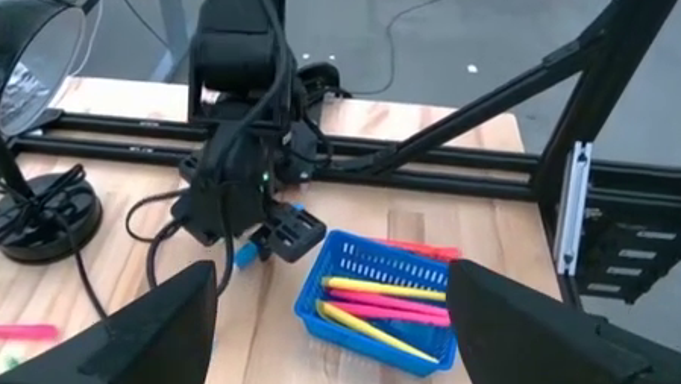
**Question:** Should the gripper move down or up in the image to line up with the yellow marker @ <329, 311>?
**Answer:** down

**Question:** Tell me if the blue tray @ <354, 257> is on the right or left side of the gripper as shown in the photo.
**Answer:** right

